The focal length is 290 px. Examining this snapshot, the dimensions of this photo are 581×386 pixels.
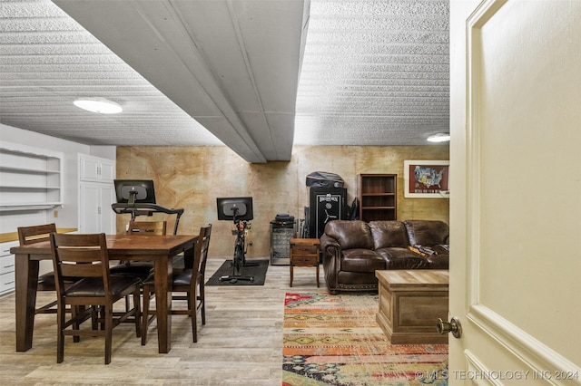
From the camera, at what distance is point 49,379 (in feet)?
6.79

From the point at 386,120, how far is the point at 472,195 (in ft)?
11.9

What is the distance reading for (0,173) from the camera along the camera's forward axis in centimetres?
428

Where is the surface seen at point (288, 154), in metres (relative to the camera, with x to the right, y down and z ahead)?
(-0.04, -0.71, 5.30)

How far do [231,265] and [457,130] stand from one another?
196 inches

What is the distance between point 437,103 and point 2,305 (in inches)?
223

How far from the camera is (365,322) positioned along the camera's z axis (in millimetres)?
3004

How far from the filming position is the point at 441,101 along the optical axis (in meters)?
3.35

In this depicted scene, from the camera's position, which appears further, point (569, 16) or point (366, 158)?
point (366, 158)

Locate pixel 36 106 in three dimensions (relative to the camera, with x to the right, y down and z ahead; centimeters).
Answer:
(-312, -107, 356)

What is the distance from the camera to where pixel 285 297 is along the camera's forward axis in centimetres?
373

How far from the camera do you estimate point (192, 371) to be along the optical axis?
216 centimetres

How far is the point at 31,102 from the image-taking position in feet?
11.2

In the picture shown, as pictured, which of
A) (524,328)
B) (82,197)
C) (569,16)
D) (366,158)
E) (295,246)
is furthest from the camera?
(366,158)

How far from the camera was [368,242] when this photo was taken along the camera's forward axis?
4512 millimetres

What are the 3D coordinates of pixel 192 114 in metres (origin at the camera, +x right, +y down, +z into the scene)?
(-0.99, -0.80, 2.94)

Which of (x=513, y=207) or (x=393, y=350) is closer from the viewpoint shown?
(x=513, y=207)

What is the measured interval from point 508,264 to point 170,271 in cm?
243

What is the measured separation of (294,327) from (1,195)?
4.72 meters

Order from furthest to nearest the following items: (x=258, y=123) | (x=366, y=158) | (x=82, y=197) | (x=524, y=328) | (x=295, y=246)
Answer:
(x=366, y=158), (x=82, y=197), (x=295, y=246), (x=258, y=123), (x=524, y=328)

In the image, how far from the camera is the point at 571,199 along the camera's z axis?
477 millimetres

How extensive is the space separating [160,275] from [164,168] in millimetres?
4131
